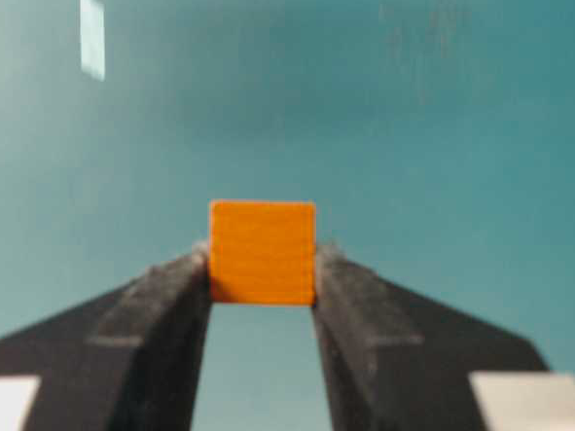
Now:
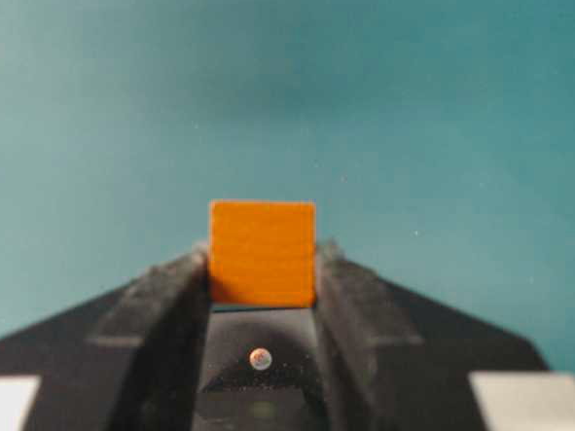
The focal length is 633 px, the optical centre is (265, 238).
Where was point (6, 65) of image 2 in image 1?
out of view
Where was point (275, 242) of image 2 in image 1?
moved
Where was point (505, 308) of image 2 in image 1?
out of view
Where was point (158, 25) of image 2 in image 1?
[157, 224]
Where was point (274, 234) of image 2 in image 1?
moved
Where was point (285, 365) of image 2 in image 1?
out of view
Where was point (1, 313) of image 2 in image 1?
out of view
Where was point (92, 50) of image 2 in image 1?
[88, 248]
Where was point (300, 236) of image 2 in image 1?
moved
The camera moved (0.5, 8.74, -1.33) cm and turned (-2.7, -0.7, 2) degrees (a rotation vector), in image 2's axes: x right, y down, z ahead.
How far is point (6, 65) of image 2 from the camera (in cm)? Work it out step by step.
In image 1: out of view, so can't triangulate
Depth ~ 31.4 cm
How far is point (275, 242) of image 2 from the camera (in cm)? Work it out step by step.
In image 1: it moved, so can't triangulate
Depth ~ 15.0 cm
